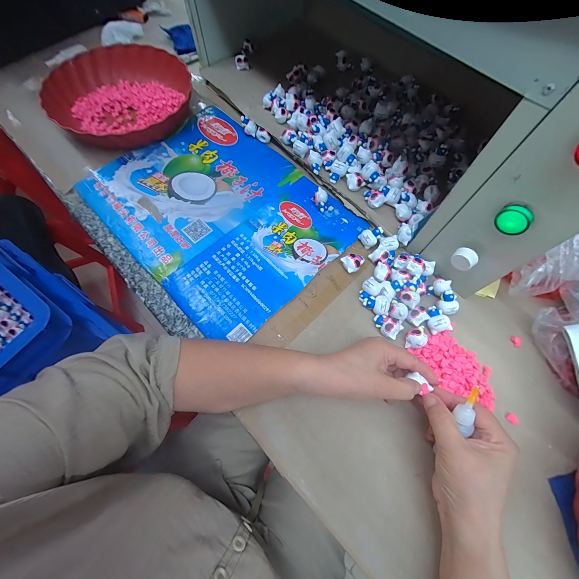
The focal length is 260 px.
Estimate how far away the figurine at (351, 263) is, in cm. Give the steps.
Opposite edges: (343, 267), (363, 257)
Real span ≈ 3.2 cm
Span in pixels = √((363 - 343)² + (267 - 257)²) = 22 px
Distance = focal length · real span / span in pixels = 260 · 3.2 / 22 = 37.8 cm
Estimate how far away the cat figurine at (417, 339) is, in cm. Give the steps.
Opposite edges: (404, 337), (428, 337)
Real span ≈ 2.9 cm
Span in pixels = 428 - 404 = 24 px
Distance = focal length · real span / span in pixels = 260 · 2.9 / 24 = 31.4 cm
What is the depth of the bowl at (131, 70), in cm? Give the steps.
Opposite edges: (39, 95), (191, 95)
Real span ≈ 28.0 cm
Span in pixels = 191 - 39 = 152 px
Distance = focal length · real span / span in pixels = 260 · 28.0 / 152 = 47.9 cm
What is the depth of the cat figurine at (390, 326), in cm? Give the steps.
Opposite edges: (373, 318), (399, 333)
Real span ≈ 3.8 cm
Span in pixels = √((399 - 373)² + (333 - 318)²) = 30 px
Distance = focal length · real span / span in pixels = 260 · 3.8 / 30 = 32.9 cm
